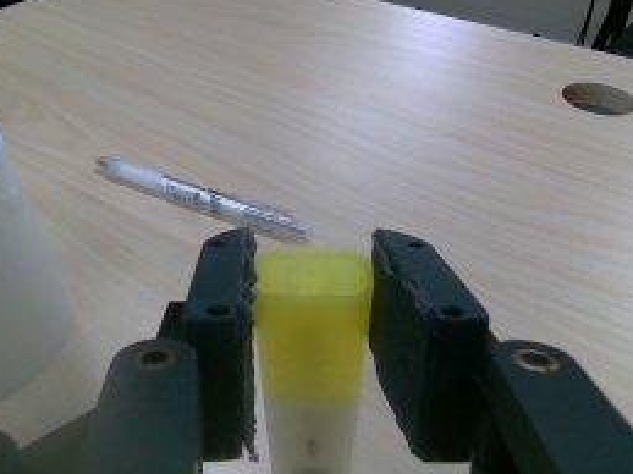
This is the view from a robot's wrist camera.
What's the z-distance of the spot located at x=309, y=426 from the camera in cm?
Roughly 13.1 cm.
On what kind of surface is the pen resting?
A light wood-grain tabletop
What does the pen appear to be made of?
The pen appears to be made of clear plastic.
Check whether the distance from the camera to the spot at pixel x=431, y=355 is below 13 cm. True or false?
true
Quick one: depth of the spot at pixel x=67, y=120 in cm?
Its depth is about 37.1 cm.
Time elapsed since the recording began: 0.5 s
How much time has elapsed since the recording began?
The elapsed time is 0.5 seconds.
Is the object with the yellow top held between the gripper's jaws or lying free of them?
Held between the jaws
